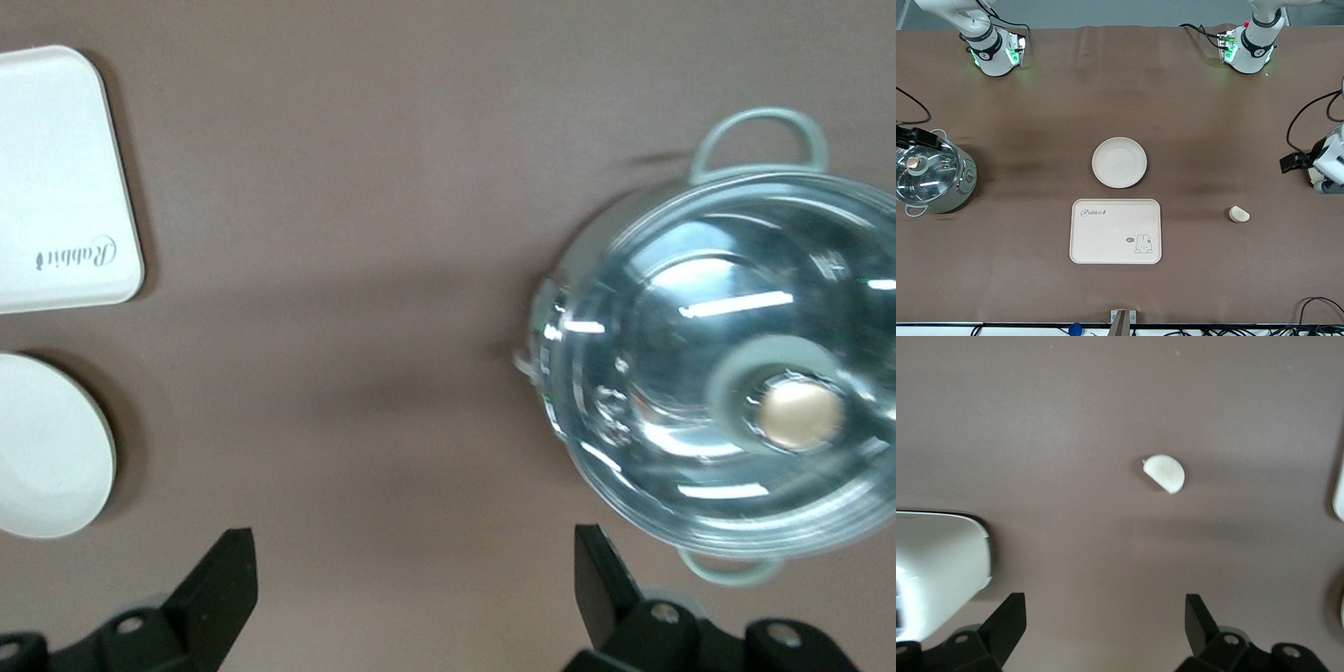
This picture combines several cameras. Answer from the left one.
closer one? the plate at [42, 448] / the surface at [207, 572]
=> the surface at [207, 572]
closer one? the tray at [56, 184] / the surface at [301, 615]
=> the tray at [56, 184]
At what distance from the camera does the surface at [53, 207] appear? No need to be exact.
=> around 49cm
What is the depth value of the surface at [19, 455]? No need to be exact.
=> around 56cm
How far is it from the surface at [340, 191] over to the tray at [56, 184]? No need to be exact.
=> around 26cm
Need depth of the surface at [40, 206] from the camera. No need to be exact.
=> around 49cm
